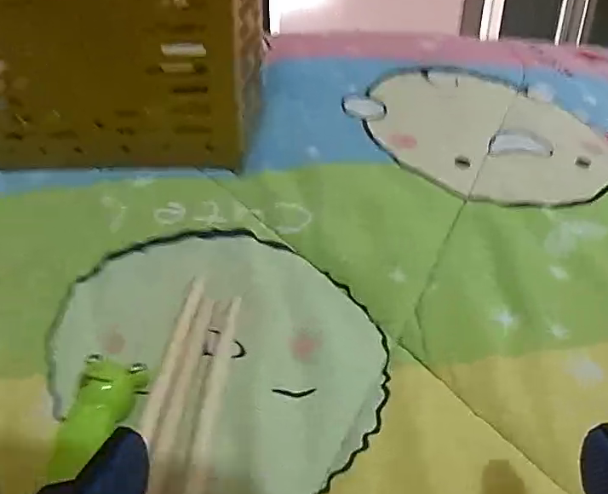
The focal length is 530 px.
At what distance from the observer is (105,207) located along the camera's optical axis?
0.23 meters

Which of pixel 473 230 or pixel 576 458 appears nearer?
pixel 576 458

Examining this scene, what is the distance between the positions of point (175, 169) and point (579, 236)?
0.620 ft

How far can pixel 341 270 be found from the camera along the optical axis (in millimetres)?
192

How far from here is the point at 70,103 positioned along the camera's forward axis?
238mm

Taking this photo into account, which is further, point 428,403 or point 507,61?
point 507,61

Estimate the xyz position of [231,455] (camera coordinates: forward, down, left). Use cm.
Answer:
(13.7, 5.7, 2.1)

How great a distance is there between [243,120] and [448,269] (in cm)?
12.1

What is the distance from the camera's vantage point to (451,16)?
1.28 metres

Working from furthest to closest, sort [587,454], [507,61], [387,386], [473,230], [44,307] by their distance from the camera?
[507,61]
[473,230]
[44,307]
[387,386]
[587,454]

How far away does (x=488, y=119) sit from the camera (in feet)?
0.90

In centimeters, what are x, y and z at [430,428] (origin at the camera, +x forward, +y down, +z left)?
(14.1, 5.2, -3.6)

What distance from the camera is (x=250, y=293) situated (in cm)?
18.4

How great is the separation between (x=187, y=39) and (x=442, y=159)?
132 millimetres

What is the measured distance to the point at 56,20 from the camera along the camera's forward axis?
0.21m

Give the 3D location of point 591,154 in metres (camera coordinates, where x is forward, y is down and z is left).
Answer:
(0.247, -0.051, -0.151)

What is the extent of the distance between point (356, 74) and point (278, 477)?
0.25m

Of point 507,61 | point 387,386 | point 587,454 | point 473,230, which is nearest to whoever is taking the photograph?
point 587,454

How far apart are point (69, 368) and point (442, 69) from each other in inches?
11.09

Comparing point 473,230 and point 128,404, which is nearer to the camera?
point 128,404

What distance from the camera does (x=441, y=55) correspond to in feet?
1.12

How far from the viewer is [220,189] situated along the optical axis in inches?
9.26

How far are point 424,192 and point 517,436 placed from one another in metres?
0.12
